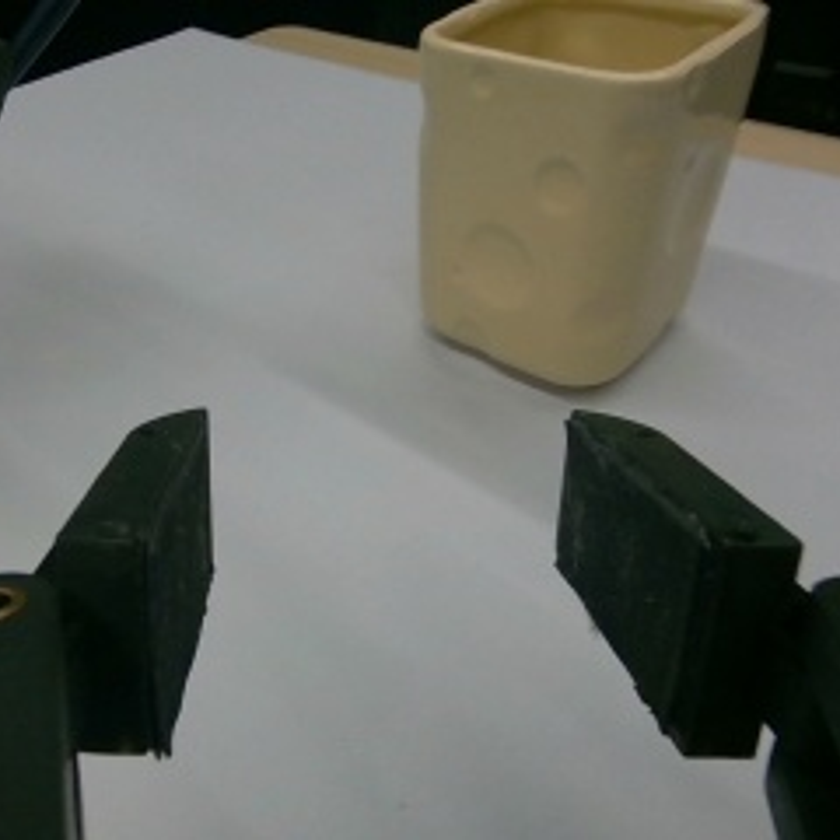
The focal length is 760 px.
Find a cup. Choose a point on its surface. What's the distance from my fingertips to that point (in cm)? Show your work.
Where the fingertips would meet: at (380, 463), depth ≈ 11.2 cm
Cup: at (572, 194), depth ≈ 21.3 cm
Forward = object depth - fingertip depth = 21.3 - 11.2 = 10.1 cm
Right of the fingertips ≈ 6.2 cm
Down from the fingertips ≈ -6.9 cm
Distance = √(forward² + right² + down²) = √(10.1² + 6.2² + (-6.9)²) = 13.7 cm
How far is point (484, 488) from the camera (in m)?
0.237
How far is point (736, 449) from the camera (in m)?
0.240
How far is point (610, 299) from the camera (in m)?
0.232
